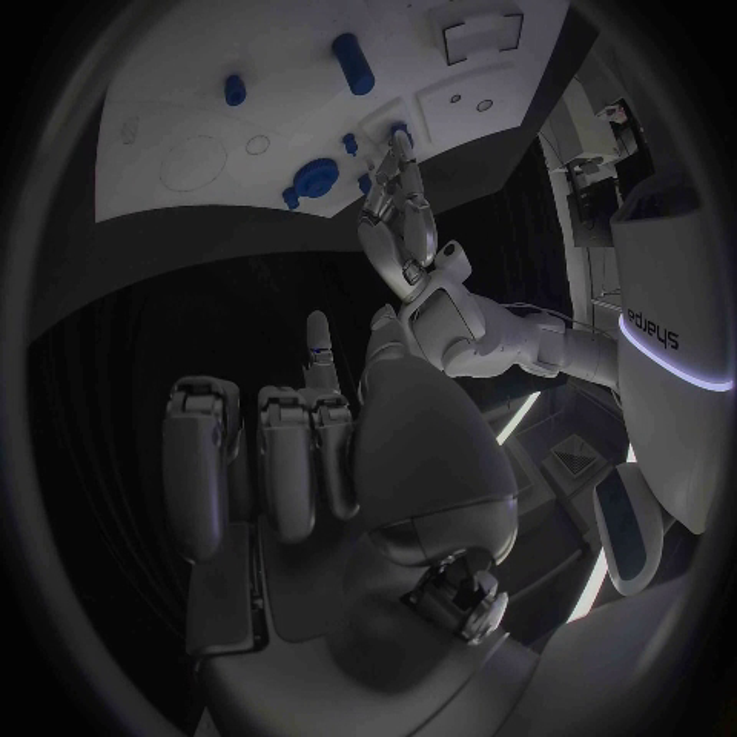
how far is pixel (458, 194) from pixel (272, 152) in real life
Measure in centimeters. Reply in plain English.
Going straight from pixel (272, 152) to pixel (458, 194) covers 56.4 cm.

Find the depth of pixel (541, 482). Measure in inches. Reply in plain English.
The z-distance from the camera to pixel (541, 482) is 64.3 in.

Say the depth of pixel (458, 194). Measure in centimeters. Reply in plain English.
The z-distance from the camera to pixel (458, 194) is 49.7 cm.

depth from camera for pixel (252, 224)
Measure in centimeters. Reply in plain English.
The estimated depth of pixel (252, 224) from the camera is 26.6 cm.

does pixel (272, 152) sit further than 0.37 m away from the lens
no

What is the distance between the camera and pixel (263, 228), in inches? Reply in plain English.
The camera is separated from pixel (263, 228) by 11.6 in.

